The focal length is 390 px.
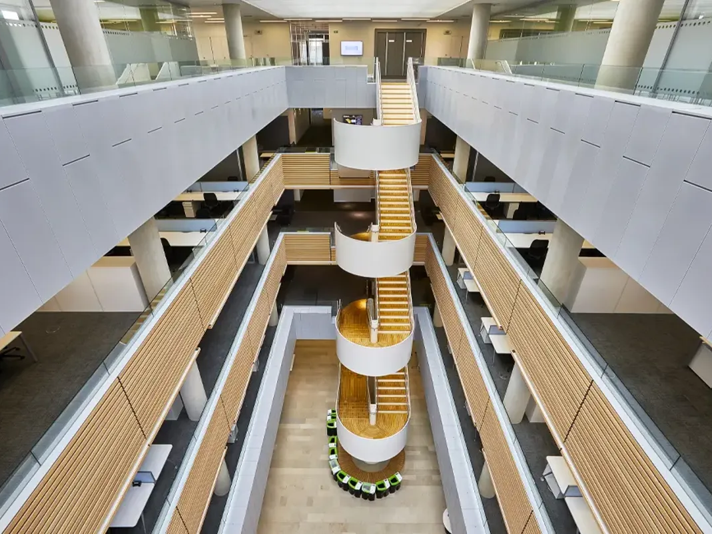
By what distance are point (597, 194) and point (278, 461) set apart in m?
10.5

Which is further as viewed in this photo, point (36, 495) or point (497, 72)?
point (497, 72)

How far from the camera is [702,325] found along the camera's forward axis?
3.34 metres

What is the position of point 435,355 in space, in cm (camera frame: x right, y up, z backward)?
(242, -273, -1211)

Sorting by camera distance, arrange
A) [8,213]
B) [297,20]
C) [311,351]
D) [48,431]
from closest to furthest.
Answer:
1. [8,213]
2. [48,431]
3. [311,351]
4. [297,20]

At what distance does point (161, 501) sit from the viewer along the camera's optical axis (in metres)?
6.13

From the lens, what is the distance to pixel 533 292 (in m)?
6.33

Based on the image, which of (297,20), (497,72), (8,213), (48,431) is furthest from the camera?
(297,20)

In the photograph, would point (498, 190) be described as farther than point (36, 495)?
Yes

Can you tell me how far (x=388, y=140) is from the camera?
9.64 meters

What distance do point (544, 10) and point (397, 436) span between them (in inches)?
621

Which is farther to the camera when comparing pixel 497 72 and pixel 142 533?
pixel 497 72

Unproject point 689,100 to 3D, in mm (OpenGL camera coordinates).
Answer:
(3400, 1694, -4036)

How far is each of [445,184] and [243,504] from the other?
9.96 metres

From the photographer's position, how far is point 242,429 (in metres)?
9.73

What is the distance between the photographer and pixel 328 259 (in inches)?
584

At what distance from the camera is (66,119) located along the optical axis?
3.86 meters

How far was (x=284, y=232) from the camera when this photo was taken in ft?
47.0

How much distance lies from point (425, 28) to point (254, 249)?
671 inches

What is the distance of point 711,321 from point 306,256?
12514mm

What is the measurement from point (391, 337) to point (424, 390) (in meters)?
3.05

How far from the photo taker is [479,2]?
49.0 ft

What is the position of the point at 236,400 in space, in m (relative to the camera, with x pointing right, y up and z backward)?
(-2.71, -3.03, -8.94)
